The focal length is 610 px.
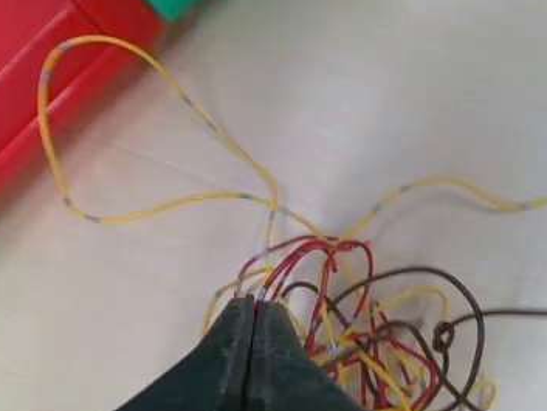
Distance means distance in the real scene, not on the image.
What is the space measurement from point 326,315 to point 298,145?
0.062 m

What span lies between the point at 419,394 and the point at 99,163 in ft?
0.476

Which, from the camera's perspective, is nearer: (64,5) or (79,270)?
(64,5)

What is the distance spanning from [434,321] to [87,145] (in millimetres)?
145

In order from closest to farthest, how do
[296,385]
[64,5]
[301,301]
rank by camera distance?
[296,385] → [64,5] → [301,301]

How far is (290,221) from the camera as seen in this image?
0.220 meters

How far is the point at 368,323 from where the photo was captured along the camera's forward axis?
0.212 metres

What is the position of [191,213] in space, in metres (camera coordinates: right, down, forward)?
(-0.030, 0.003, 0.226)

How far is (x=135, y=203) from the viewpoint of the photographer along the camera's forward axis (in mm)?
231

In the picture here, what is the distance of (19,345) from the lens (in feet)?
0.778

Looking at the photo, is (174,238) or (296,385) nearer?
(296,385)

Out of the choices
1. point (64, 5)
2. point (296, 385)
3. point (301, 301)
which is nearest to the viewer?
point (296, 385)

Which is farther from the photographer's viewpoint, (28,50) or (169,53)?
(169,53)

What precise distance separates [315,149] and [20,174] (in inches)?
4.58

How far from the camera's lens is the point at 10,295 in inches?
9.40

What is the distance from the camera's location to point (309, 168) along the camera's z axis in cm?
21.9

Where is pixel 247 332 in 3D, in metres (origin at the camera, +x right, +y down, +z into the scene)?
(-0.005, 0.025, 0.116)

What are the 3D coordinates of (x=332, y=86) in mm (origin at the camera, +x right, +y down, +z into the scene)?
(21, -42, 219)

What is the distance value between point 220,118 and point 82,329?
0.317 feet

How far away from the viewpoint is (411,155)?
21.2 centimetres

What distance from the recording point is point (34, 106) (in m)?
0.202

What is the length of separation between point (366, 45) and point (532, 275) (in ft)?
0.321

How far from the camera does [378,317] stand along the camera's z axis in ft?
0.694
